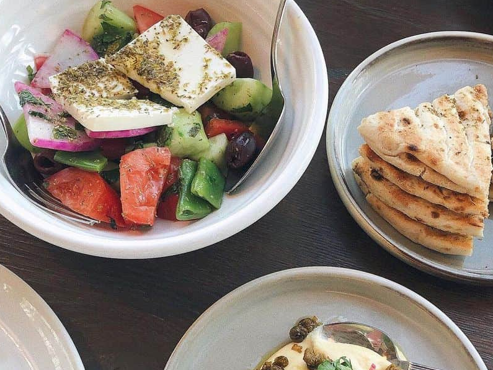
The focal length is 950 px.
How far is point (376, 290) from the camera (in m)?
0.505
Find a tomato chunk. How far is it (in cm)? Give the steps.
Position in the image: (87, 195)
Opposite edges: (48, 176), (127, 226)
Apparent size = sqrt((127 - 48)^2 + (226 - 176)^2) = 93 px
True size: about 4.7 cm
Depth = focal length * true size / apparent size = 950 * 4.7 / 93 = 48.0 cm
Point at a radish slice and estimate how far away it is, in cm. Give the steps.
Position in the image: (51, 123)
Opposite edges: (14, 89), (90, 150)
Apparent size = sqrt((90 - 14)^2 + (150 - 89)^2) = 97 px
True size: about 4.9 cm
Depth = focal length * true size / apparent size = 950 * 4.9 / 97 = 48.0 cm
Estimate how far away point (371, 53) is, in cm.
58.7
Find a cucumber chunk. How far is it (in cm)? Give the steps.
Position in the image: (244, 99)
Opposite edges: (213, 102), (272, 95)
Apparent size = sqrt((272 - 213)^2 + (102 - 95)^2) = 59 px
True size: about 3.1 cm
Depth = focal length * true size / apparent size = 950 * 3.1 / 59 = 49.9 cm
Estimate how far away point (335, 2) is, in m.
0.601
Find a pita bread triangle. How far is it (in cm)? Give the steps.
Position in the image: (440, 136)
Opposite edges: (361, 120), (490, 148)
Apparent size = sqrt((490 - 361)^2 + (148 - 120)^2) = 132 px
True size: about 7.3 cm
Depth = focal length * true size / apparent size = 950 * 7.3 / 132 = 52.5 cm
